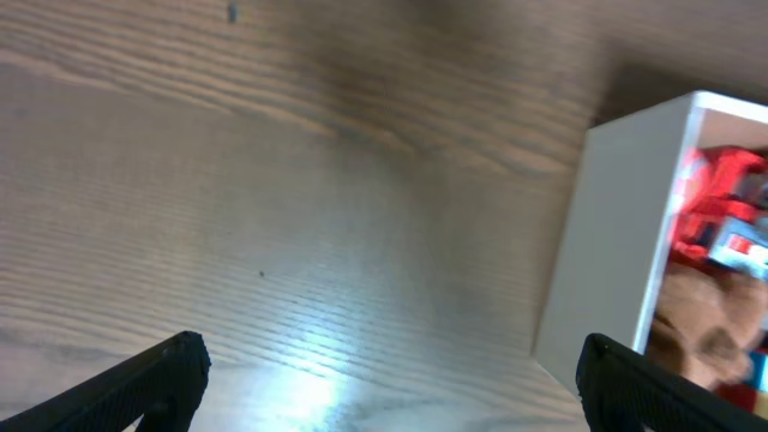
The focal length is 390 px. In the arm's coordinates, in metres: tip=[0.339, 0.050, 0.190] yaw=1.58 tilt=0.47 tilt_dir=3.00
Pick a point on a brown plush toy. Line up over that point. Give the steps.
Brown plush toy: at (705, 336)
Where the gripper would land: (365, 264)
Offset right in the image ≈ 0.196 m
Offset up in the image ≈ -0.034 m
Image right, in the arm's axes = (cos(yaw), sin(yaw)) = (cos(1.58), sin(1.58)) = (-0.009, 1.000)
Image up, in the arm's axes = (-sin(yaw), cos(yaw)) = (-1.000, -0.009)
Move = offset right × image right + offset up × image up = 0.196 × (-0.009, 1.000) + (-0.034) × (-1.000, -0.009) = (0.032, 0.196) m
Goal = tip + move = (0.339, 0.050) + (0.032, 0.196) = (0.371, 0.246) m
Length of the move = √(0.032² + 0.196²) = 0.199 m
Lined up already (within 0.02 m)? 0.199 ≥ 0.02, so no
